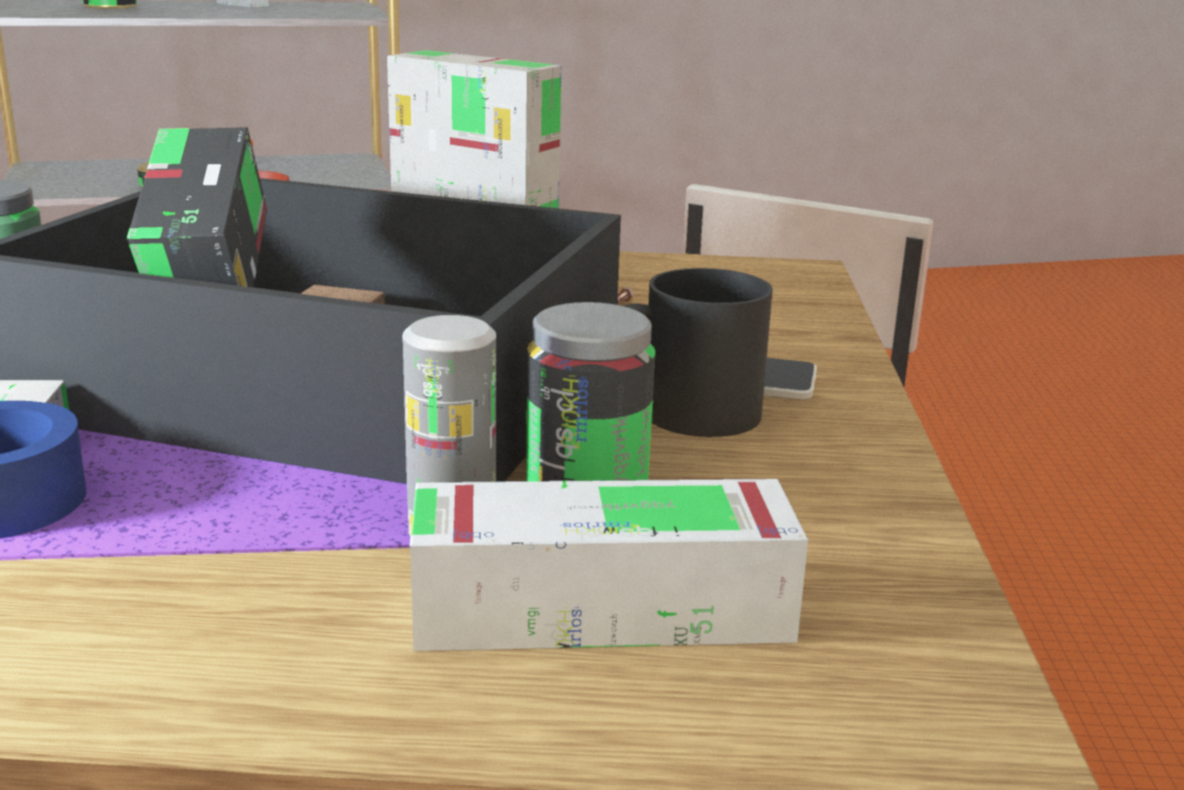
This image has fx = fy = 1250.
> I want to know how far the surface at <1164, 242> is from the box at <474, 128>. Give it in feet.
Estimated: 14.9 ft.
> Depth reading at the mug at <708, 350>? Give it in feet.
Its depth is about 2.9 ft.
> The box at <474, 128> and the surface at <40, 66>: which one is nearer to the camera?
The box at <474, 128> is closer.
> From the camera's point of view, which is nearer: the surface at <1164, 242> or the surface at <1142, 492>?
That would be the surface at <1142, 492>.
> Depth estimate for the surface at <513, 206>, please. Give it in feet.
It's about 3.5 ft away.
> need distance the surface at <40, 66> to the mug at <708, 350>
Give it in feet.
That's roughly 11.2 ft.
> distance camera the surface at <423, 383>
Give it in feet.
Somewhere near 2.3 ft.
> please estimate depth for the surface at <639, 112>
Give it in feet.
14.0 ft, roughly.
